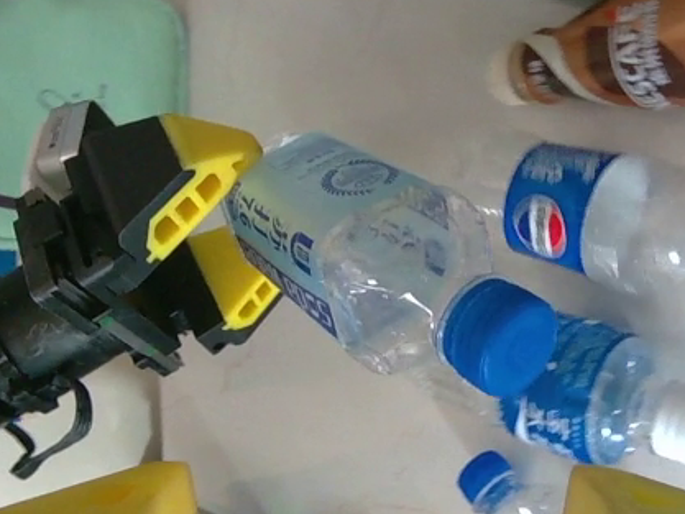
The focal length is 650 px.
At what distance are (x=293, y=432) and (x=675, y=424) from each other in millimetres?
342

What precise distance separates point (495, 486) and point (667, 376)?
0.104 metres

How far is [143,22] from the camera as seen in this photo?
64.6 centimetres

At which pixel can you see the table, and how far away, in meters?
[344,18], 0.481 meters

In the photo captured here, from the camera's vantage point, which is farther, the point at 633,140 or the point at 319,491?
the point at 319,491

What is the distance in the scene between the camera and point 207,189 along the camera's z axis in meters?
0.260

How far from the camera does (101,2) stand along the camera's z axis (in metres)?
0.620

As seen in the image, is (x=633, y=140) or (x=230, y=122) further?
(x=230, y=122)

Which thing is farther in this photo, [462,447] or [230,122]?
[230,122]

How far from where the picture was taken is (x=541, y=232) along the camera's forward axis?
0.285 meters

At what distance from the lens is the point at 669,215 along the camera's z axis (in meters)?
0.255

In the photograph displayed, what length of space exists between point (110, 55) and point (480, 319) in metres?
0.557

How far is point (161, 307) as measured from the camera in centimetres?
29.7

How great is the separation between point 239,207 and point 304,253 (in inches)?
2.27

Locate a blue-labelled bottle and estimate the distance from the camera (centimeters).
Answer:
(360, 257), 20.2 centimeters

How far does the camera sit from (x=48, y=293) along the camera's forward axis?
23.9 cm

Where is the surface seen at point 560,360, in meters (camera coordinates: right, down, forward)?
(0.093, 0.044, 0.271)

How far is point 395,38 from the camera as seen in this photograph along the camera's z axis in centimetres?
43.8

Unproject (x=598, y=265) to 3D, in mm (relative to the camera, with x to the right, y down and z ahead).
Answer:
(113, 4, 280)
